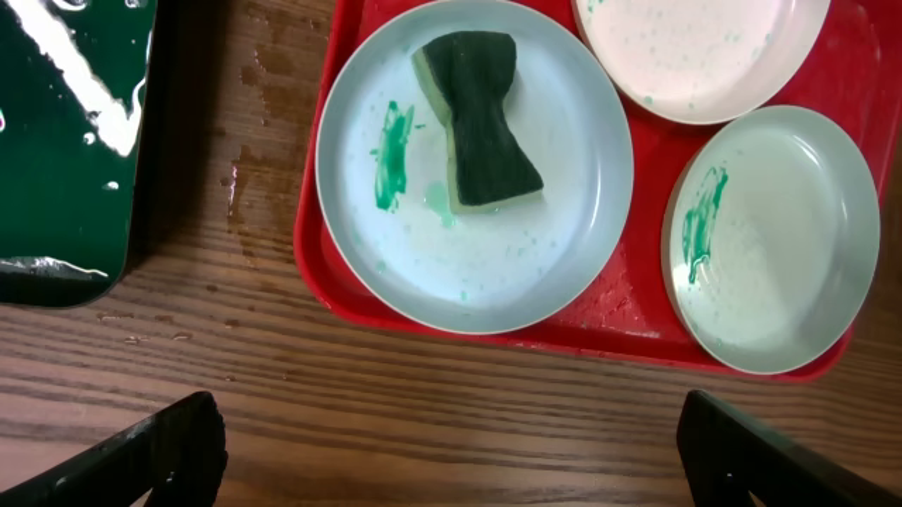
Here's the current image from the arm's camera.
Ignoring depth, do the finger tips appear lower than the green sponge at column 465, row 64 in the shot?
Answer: Yes.
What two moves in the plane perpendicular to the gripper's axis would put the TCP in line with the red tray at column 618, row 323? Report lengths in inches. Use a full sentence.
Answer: To center the red tray at column 618, row 323 on the tool axis, the gripper moves 4.4 in to the right and 4.1 in down.
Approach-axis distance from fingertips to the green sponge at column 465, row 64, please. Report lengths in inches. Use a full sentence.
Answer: Projected onto the approach axis, the distance from the fingertips to the green sponge at column 465, row 64 comes to 7.0 in.
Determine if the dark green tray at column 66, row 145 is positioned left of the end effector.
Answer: Yes
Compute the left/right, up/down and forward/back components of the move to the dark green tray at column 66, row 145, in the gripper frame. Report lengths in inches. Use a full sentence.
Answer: In the gripper's frame, the offset from the fingertips to the dark green tray at column 66, row 145 is 7.2 in to the left, 0.9 in up and 5.8 in forward.
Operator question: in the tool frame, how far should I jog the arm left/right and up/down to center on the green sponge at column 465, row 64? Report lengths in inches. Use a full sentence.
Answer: The alignment correction needed for the green sponge at column 465, row 64 in the tool frame is 0.3 in to the right and 2.3 in up.
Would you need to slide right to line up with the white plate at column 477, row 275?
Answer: Yes
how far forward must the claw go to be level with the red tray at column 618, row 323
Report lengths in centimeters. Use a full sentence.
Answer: To be level with the red tray at column 618, row 323, the gripper must still advance 18.5 cm.
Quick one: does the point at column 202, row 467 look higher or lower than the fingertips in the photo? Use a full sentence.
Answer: In the photo, the point at column 202, row 467 appears lower than the fingertips.
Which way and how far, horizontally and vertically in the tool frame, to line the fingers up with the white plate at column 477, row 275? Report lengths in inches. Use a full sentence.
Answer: To line the gripper up with the white plate at column 477, row 275 in its own frame, it should move 0.6 in to the right and 2.3 in down.
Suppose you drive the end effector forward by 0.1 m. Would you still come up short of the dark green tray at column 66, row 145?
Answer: Yes
